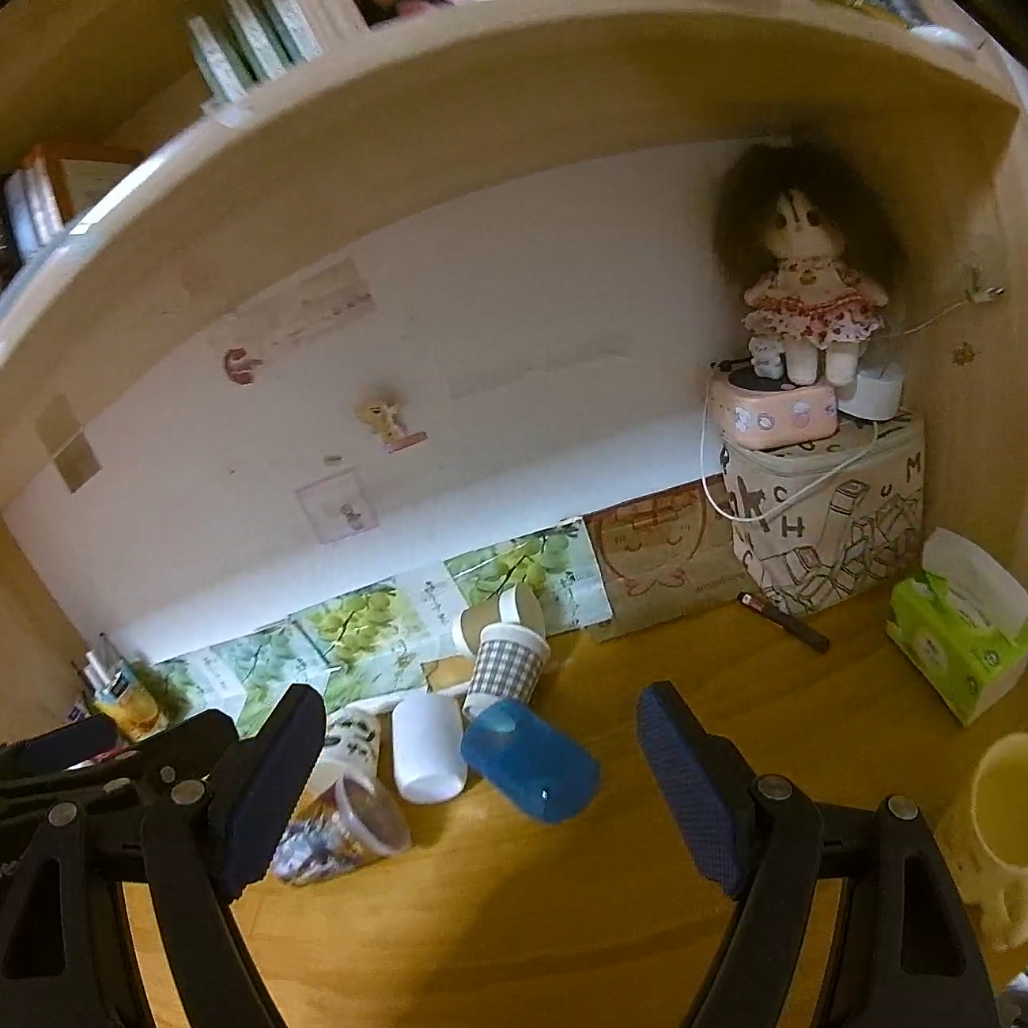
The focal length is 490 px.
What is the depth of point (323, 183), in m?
0.313
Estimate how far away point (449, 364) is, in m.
0.416
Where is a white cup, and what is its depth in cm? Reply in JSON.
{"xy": [428, 765], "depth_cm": 37.3}
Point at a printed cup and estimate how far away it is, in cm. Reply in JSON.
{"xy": [512, 655], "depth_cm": 43.5}
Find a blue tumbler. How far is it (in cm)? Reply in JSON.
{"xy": [530, 761], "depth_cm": 33.7}
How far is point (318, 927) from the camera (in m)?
0.311
